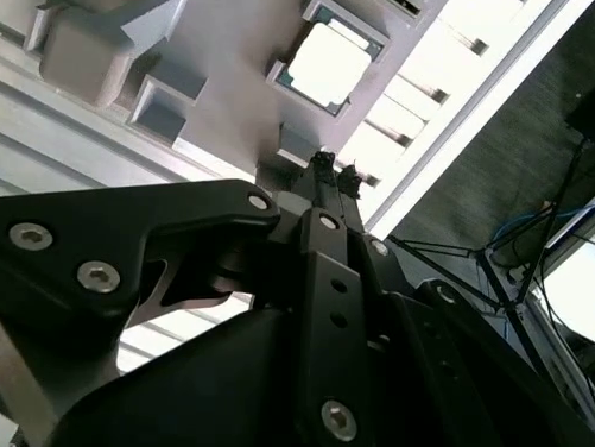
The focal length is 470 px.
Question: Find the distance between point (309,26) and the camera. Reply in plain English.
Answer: Point (309,26) appears at a camera distance of 302 millimeters.

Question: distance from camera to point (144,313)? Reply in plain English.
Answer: The picture puts point (144,313) at a depth of 100 millimeters.

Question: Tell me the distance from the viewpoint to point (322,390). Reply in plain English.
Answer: The distance between the lens and point (322,390) is 67 millimeters.

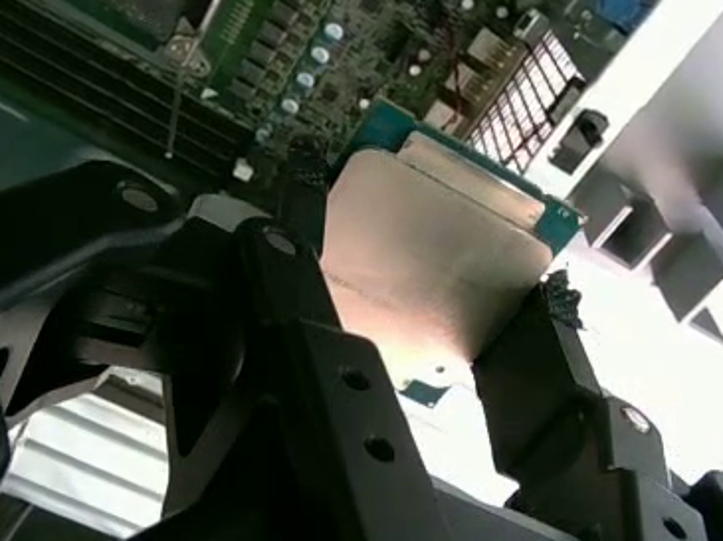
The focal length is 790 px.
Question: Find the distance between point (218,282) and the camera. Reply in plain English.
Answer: Point (218,282) appears at a camera distance of 105 millimeters.

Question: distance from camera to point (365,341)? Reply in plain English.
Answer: The picture puts point (365,341) at a depth of 94 millimeters.

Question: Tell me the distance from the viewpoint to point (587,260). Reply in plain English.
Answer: The distance between the lens and point (587,260) is 444 millimeters.

